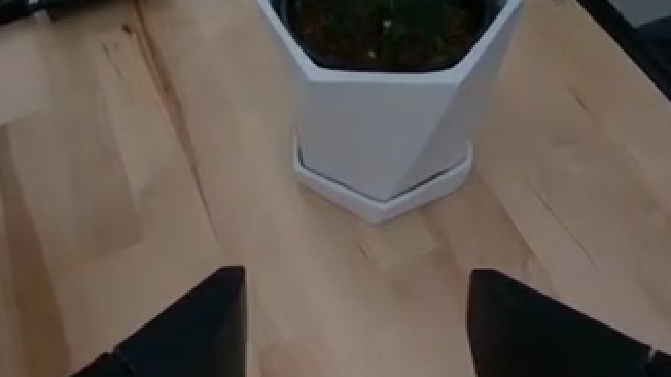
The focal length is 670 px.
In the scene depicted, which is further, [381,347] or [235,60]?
[235,60]

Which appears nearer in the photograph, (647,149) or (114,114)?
(647,149)

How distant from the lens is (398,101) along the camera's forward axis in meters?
0.346

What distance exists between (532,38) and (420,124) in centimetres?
22.0

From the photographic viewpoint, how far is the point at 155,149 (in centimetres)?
49.5

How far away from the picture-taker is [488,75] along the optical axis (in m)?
0.375

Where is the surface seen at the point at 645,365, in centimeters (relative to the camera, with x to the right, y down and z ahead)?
(3.3, 1.9, 7.3)

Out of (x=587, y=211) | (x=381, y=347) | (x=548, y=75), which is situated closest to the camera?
(x=381, y=347)

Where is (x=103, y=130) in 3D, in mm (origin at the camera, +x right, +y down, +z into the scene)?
(-180, -45, 508)

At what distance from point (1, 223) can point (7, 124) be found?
0.094m

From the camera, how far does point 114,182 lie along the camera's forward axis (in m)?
0.482

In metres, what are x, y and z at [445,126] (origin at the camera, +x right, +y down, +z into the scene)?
(0.060, -0.034, 0.371)

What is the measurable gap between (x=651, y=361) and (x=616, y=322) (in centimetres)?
36.1

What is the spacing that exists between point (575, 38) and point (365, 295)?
0.891ft

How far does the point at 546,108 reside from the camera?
49.5cm

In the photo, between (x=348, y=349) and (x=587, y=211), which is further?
(x=587, y=211)

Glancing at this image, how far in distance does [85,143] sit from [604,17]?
418 millimetres

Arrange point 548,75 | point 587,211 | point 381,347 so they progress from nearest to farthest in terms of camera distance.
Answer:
1. point 381,347
2. point 587,211
3. point 548,75

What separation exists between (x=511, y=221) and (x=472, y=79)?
133mm

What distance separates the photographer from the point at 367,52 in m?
0.366

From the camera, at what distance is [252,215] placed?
1.506 feet

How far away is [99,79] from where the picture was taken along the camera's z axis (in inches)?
21.21

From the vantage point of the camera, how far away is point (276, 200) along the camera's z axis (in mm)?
464
